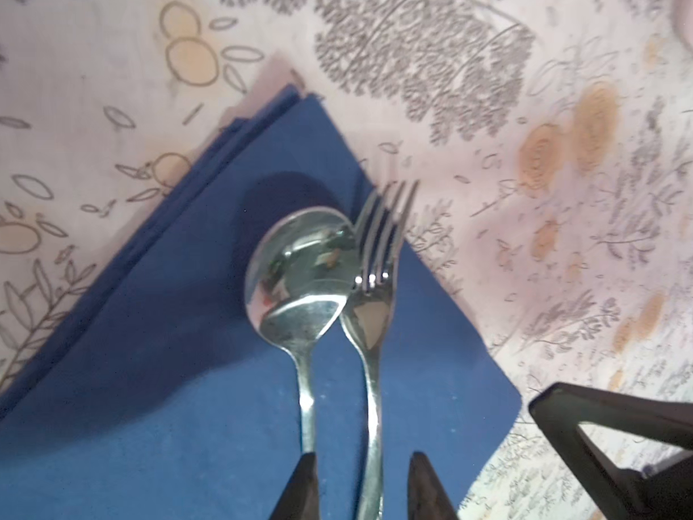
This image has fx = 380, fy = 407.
Measured from the camera, the farther of pixel x=645, y=483 and pixel x=356, y=247 is pixel x=645, y=483.
Judging by eye, pixel x=7, y=74 is 3.0 inches from the camera.
The estimated distance from pixel x=356, y=247 to pixel x=688, y=43 is 8.7 inches.
In this photo, of pixel x=673, y=82 and pixel x=98, y=174, the one closer to the camera is pixel x=98, y=174.
Pixel x=688, y=43 and pixel x=349, y=93 differ in depth, and the closer of them is pixel x=349, y=93.
The segment joining pixel x=349, y=93 and pixel x=645, y=483 has a length of 6.4 inches.
